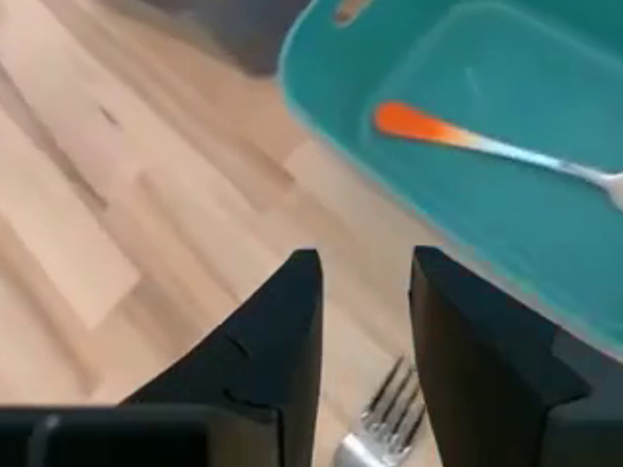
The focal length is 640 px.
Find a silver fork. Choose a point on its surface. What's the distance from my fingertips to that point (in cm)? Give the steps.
Where the fingertips would meet: pixel (373, 271), depth ≈ 10.9 cm
Silver fork: pixel (376, 448), depth ≈ 28.2 cm
Forward = object depth − fingertip depth = 28.2 − 10.9 = 17.3 cm
Right of the fingertips ≈ 1.8 cm
Down from the fingertips ≈ 10.8 cm
Straight-line distance = √(forward² + right² + down²) = √(17.3² + 1.8² + 10.8²) = 20.5 cm
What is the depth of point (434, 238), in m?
0.311
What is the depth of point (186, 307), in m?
0.340
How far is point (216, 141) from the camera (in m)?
0.374
